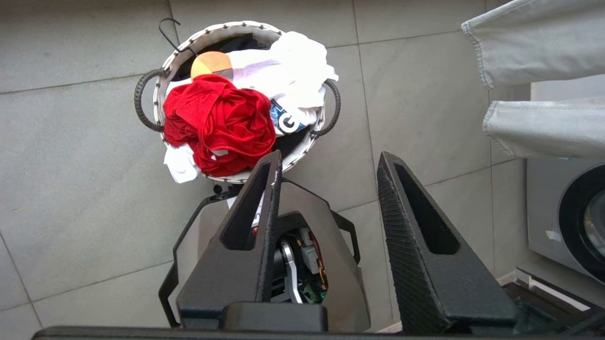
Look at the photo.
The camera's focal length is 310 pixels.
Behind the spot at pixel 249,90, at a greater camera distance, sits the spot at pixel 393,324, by 0.857 m.
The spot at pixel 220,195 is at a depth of 0.852 m.
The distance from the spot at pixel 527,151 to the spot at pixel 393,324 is 1.069 m.
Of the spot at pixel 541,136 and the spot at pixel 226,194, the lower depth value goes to the spot at pixel 541,136.
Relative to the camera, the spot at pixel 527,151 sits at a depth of 0.746 m.
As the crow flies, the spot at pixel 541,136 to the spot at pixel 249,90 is 0.634 m.
